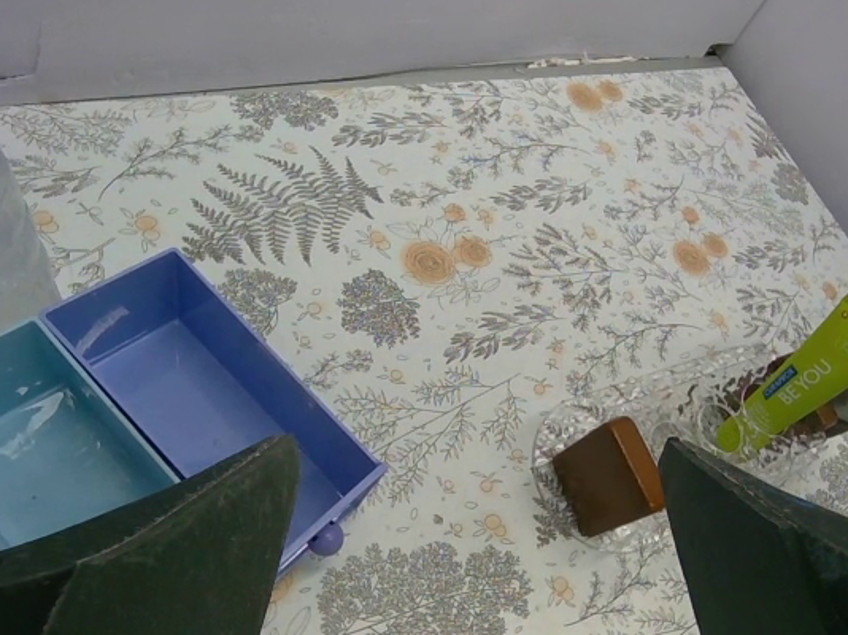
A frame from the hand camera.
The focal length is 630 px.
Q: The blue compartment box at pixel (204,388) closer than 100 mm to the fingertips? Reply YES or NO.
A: NO.
